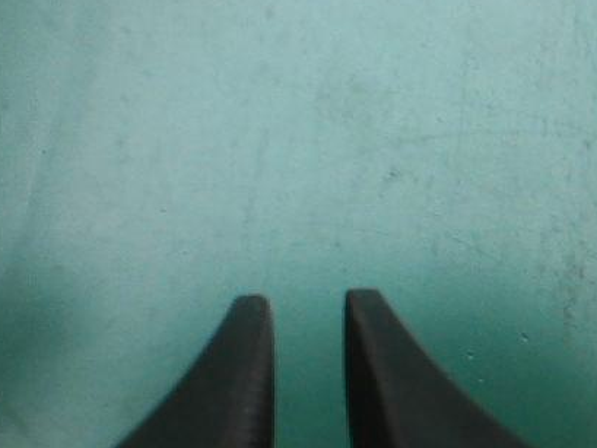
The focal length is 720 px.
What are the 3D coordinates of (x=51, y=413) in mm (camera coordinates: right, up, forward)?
(-74, -56, 224)

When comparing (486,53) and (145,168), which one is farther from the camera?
(486,53)

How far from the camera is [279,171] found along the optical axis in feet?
0.875

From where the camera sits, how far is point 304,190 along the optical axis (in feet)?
0.891

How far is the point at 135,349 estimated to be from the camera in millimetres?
237

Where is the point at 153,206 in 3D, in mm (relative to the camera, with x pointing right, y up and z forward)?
(-48, 6, 243)

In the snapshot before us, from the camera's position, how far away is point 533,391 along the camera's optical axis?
0.321 meters

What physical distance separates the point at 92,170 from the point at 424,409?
175mm

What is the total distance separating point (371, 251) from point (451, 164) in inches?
2.25

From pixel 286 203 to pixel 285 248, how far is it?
17mm

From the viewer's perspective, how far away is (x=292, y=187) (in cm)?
26.9

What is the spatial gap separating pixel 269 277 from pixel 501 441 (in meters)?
0.188

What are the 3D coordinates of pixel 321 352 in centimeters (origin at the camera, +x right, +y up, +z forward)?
(0.9, -4.7, 27.1)

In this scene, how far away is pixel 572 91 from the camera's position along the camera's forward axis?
349 millimetres

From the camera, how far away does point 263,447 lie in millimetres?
102

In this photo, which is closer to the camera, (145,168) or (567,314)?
(145,168)

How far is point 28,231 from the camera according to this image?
0.223 metres

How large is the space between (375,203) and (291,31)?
0.076 metres

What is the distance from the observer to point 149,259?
241 millimetres

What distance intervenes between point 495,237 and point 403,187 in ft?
0.174

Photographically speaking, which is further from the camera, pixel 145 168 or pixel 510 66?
pixel 510 66
